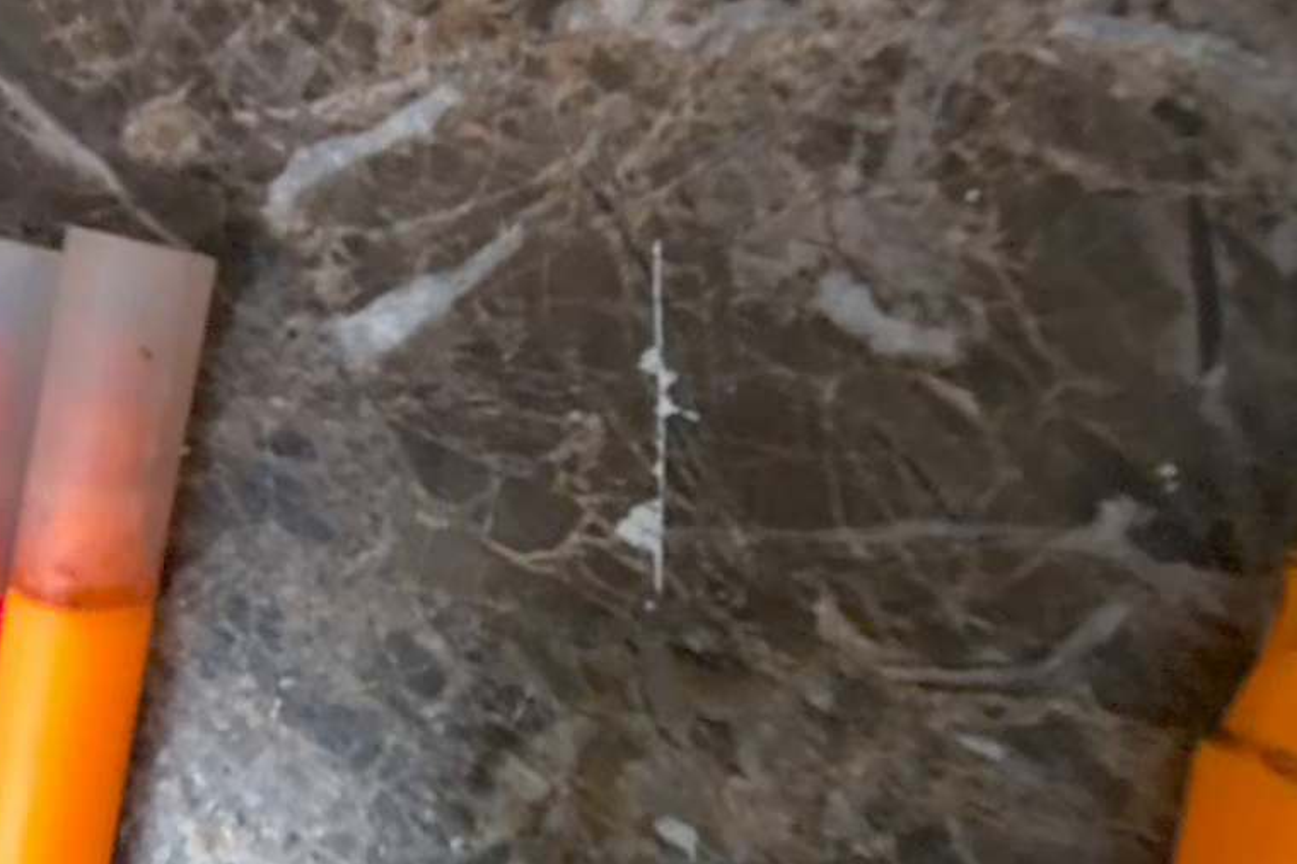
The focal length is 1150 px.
What gripper opening do I need for the frosted translucent plastic pen cap at <133, 292>? 0.015 m
Need the frosted translucent plastic pen cap at <133, 292>'s length. 0.035 m
